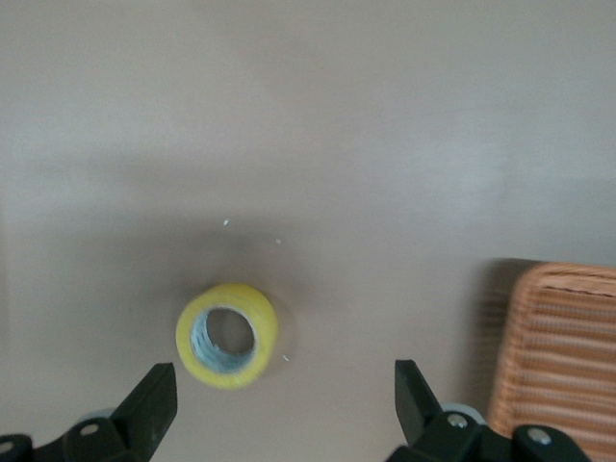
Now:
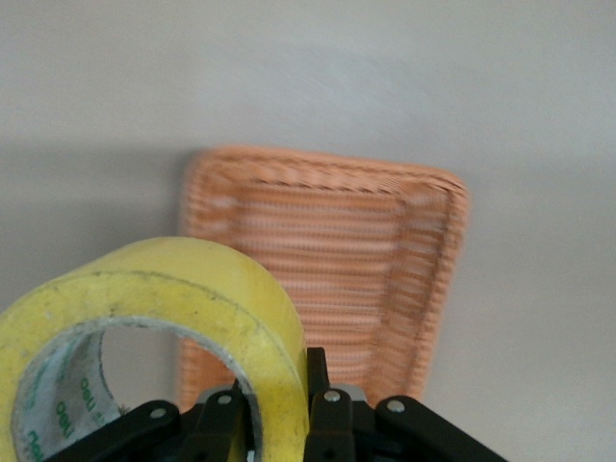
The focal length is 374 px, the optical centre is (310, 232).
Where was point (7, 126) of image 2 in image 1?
[368, 242]
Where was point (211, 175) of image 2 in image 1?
[533, 286]
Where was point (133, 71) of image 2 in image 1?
[461, 205]
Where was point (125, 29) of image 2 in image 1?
[461, 176]
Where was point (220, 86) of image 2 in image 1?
[525, 214]
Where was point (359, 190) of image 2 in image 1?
out of view
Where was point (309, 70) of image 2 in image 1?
[598, 202]
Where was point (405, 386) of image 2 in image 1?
out of view
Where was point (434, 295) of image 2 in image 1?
out of view
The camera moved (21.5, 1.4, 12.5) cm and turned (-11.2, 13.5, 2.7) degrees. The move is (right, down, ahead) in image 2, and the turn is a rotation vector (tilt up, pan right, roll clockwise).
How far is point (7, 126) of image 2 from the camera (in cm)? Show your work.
Same point in image 1: (368, 242)
Lens distortion: small
With the camera's turn undone = (368, 242) rotated by (11.2, -13.5, -2.7) degrees = (278, 168)
Shift in x = 278 - 7 = 271 px
Pixels from centre = 278 - 310 = -32 px
Depth = (focal length * move right - pixels from centre * move ahead) / shift = (374 * 21.5 - (-32) * 12.5) / 271 = (8041 - (-400)) / 271 = 8441 / 271 = 31.1 cm
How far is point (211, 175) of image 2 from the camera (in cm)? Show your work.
Same point in image 1: (533, 286)
Lens distortion: small
With the camera's turn undone = (533, 286) rotated by (11.2, -13.5, -2.7) degrees = (426, 203)
Shift in x = 426 - 211 = 215 px
Pixels from centre = 426 - 310 = 116 px
Depth = (focal length * move right - pixels from centre * move ahead) / shift = (374 * 21.5 - 116 * 12.5) / 215 = (8041 - 1450) / 215 = 6591 / 215 = 30.7 cm
